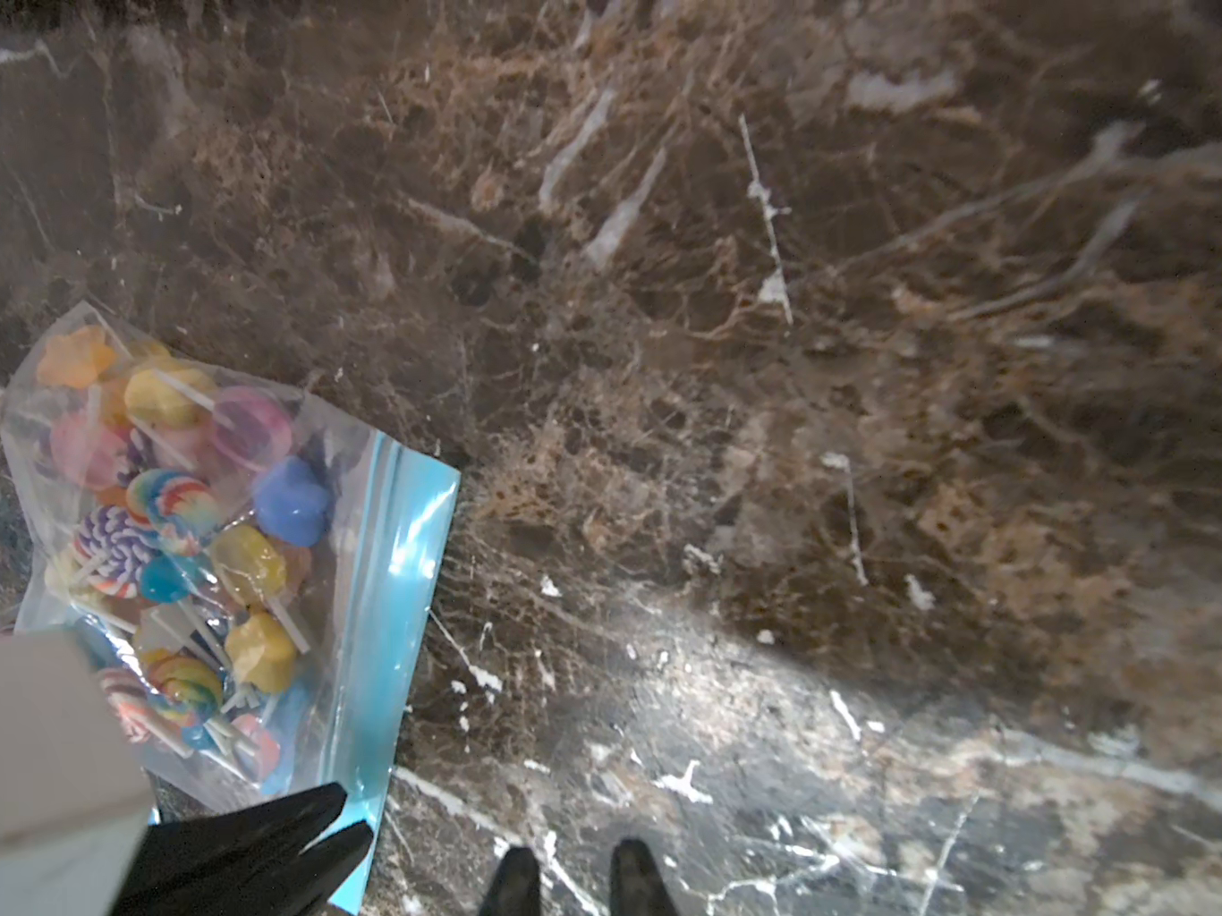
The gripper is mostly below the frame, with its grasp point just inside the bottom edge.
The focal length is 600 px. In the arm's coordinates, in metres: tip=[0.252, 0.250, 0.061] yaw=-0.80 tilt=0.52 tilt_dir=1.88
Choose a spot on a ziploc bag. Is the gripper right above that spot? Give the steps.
Ziploc bag: pixel (240, 527)
Going straight down, the gripper lands at: (678, 719)
Error right in the image ≈ -0.130 m
Error up in the image ≈ 0.031 m
Image right, in the arm's axes = (cos(yaw), sin(yaw)) = (cos(-0.80), sin(-0.80)) = (0.697, -0.717)
Image up, in the arm's axes = (-sin(yaw), cos(yaw)) = (0.717, 0.697)
Move = error right * image right + error up * image up = -0.130 * (0.697, -0.717) + 0.031 * (0.717, 0.697) = (-0.068, 0.115) m
New position = tip + move = (0.252, 0.250) + (-0.068, 0.115) = (0.184, 0.365) m
Length of the move = sqrt((-0.068)^2 + 0.115^2) = 0.134 m
Lined up (within 0.02 m)? 0.134 >= 0.02, so no
